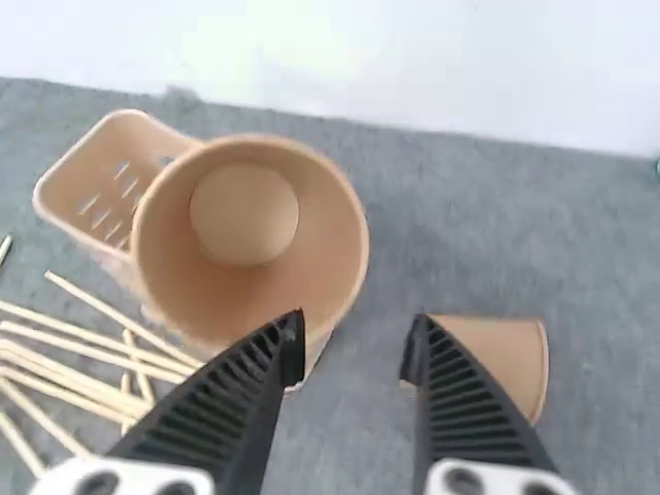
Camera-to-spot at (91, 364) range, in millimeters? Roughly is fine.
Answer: Approx. 347 mm.
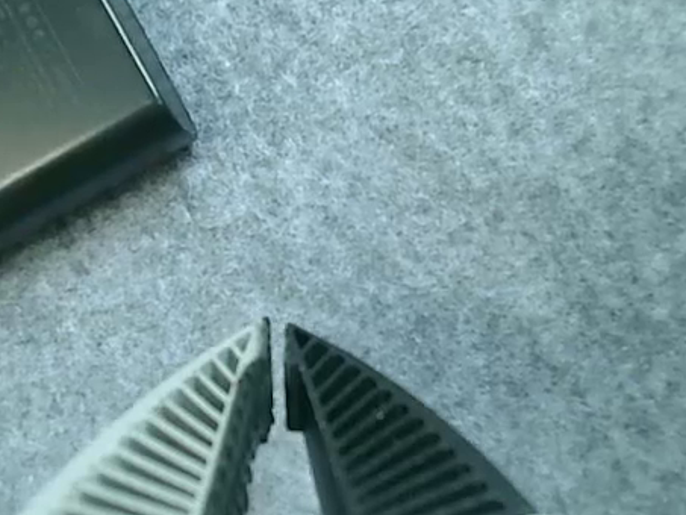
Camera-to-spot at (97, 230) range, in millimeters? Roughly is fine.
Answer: Approx. 170 mm.
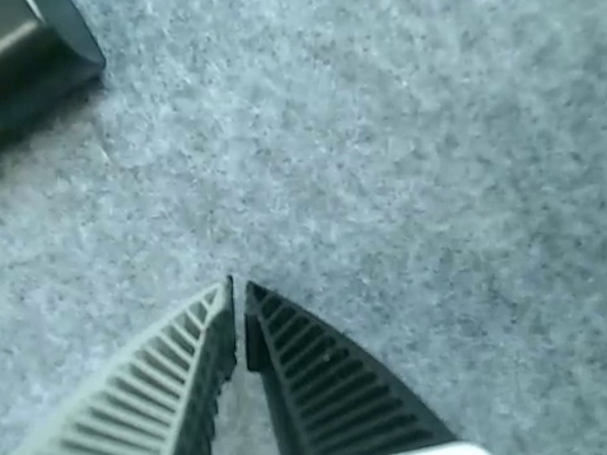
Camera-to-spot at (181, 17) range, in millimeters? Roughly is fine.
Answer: Approx. 124 mm.
